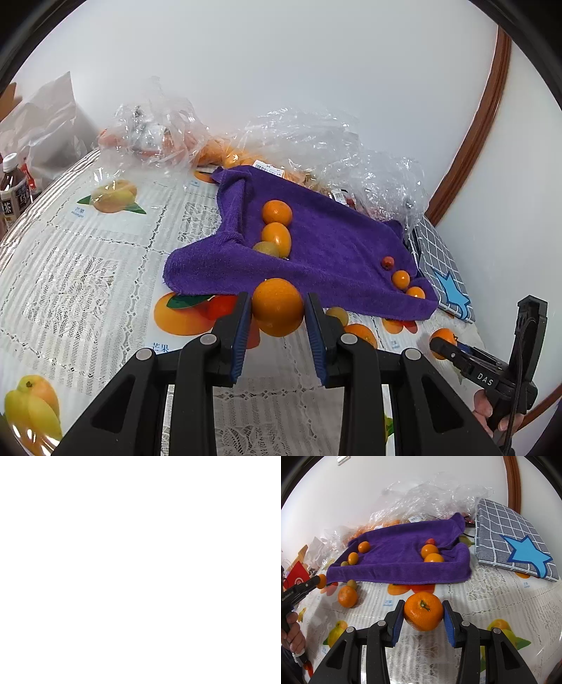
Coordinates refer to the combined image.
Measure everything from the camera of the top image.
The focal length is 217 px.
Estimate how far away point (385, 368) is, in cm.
6.4
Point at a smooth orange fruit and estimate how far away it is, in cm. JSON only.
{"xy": [278, 306], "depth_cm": 10.8}
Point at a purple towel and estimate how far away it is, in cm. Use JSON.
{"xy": [326, 242], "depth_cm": 31.3}
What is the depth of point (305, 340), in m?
0.17
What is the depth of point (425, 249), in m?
0.43
